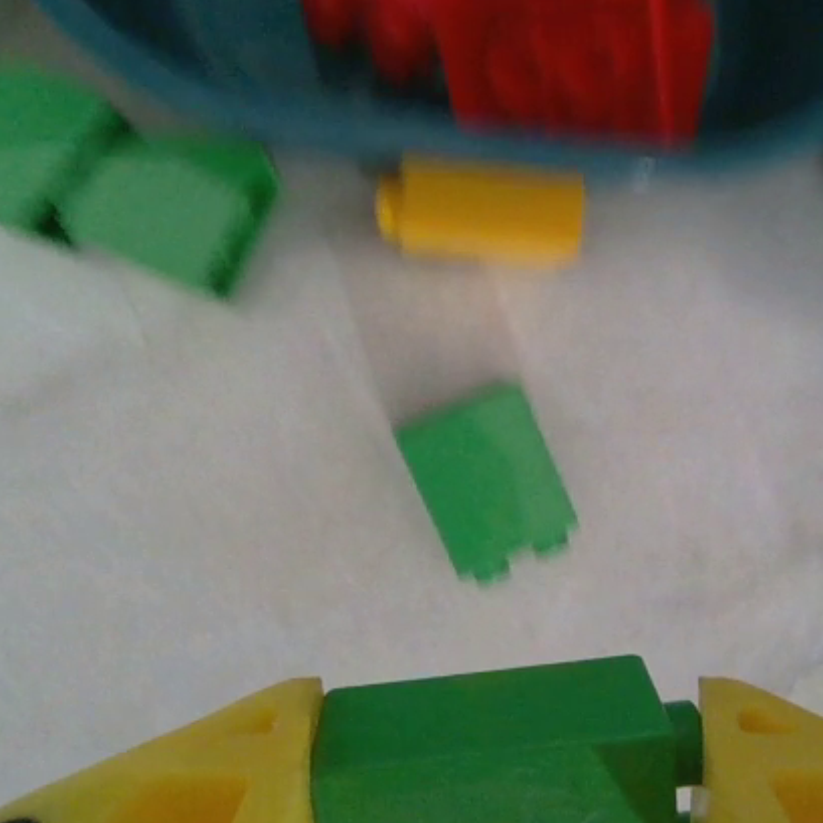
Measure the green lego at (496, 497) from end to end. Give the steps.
Real size: about 3.8 cm
Edge pixels: (455, 406), (520, 551)
Size in the image = sqrt((520 - 455)^2 + (551 - 406)^2) = 159 px
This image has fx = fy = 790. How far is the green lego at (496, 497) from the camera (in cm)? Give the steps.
Depth = focal length * real size / size in the image = 790 * 3.8 / 159 = 18.9 cm
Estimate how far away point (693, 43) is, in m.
0.168
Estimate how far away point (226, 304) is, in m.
0.189
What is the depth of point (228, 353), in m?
0.190
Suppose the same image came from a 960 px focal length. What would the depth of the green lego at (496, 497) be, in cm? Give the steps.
Depth = focal length * real size / size in the image = 960 * 3.8 / 159 = 22.9 cm
